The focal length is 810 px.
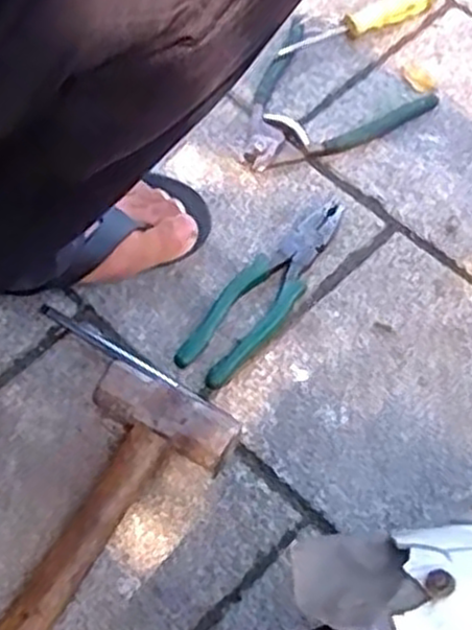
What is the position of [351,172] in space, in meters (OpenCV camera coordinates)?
(0.103, -0.125, 0.738)

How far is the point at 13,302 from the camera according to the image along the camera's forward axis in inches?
26.23

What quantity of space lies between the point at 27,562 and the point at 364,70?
0.544 m

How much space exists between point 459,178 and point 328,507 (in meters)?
0.329

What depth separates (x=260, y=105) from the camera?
0.758m

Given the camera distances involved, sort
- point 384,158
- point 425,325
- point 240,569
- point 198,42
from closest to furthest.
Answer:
point 198,42, point 240,569, point 425,325, point 384,158

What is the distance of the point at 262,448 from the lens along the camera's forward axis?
2.008 ft

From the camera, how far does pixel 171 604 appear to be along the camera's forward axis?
550mm

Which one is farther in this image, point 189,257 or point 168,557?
point 189,257

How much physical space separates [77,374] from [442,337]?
29.5 cm

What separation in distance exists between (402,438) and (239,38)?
34.7 centimetres

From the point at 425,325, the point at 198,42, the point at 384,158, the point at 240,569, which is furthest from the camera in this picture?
the point at 384,158

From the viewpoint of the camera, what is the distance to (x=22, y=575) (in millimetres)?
560

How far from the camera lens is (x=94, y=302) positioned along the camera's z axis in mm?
672

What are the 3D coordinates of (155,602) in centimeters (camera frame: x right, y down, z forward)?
(-5.7, 20.2, 55.1)

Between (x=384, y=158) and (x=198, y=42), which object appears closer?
(x=198, y=42)

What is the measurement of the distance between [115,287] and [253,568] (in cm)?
26.0

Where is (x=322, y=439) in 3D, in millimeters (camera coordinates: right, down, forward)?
(66, 96, 615)

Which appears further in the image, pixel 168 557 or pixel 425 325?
pixel 425 325

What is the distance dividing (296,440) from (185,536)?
0.112 meters

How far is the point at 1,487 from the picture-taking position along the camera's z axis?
0.593m

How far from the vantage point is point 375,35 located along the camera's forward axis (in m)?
0.818

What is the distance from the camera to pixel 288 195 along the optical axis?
2.388 feet
